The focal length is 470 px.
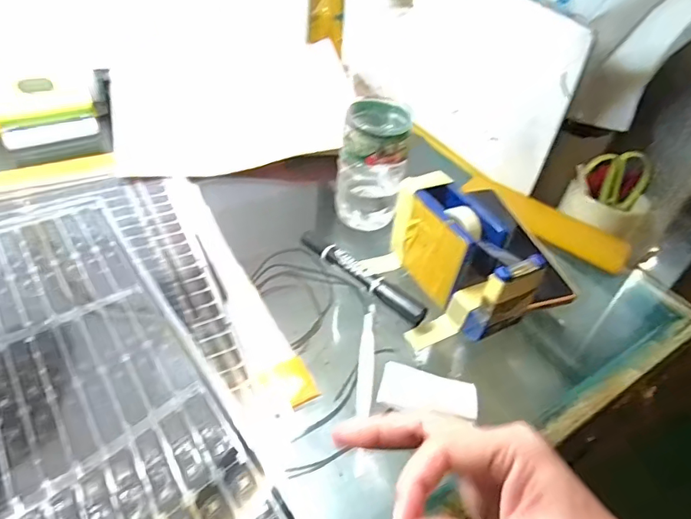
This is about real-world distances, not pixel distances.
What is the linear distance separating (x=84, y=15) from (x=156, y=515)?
2.889 ft

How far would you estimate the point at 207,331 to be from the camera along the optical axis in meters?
0.367

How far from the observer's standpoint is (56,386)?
324 mm

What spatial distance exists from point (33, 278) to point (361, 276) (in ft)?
0.902

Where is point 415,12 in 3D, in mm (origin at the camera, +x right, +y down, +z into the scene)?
(91, -318, 607)

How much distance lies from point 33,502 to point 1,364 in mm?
114

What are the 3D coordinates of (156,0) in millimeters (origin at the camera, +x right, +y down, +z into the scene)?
(-319, -436, 798)

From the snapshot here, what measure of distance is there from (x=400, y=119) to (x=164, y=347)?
0.291 m

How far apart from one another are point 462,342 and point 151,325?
0.251m

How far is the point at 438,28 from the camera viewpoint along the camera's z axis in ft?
1.943

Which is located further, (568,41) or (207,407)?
(568,41)

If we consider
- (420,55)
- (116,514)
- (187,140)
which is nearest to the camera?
(116,514)

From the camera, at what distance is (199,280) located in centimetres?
40.7

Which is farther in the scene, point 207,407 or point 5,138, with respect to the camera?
point 5,138

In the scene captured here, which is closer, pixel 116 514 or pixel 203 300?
pixel 116 514

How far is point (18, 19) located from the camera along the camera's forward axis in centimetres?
75.8

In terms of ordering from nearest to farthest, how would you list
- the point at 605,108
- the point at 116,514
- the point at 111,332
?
1. the point at 116,514
2. the point at 111,332
3. the point at 605,108

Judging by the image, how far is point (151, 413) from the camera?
29.2cm

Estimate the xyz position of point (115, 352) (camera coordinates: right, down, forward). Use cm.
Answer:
(-16.6, 6.7, 34.1)

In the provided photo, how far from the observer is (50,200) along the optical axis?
18.32 inches

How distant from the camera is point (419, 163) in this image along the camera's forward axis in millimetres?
630

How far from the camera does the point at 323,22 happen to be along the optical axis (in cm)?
78.0

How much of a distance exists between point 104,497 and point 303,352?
33.5cm
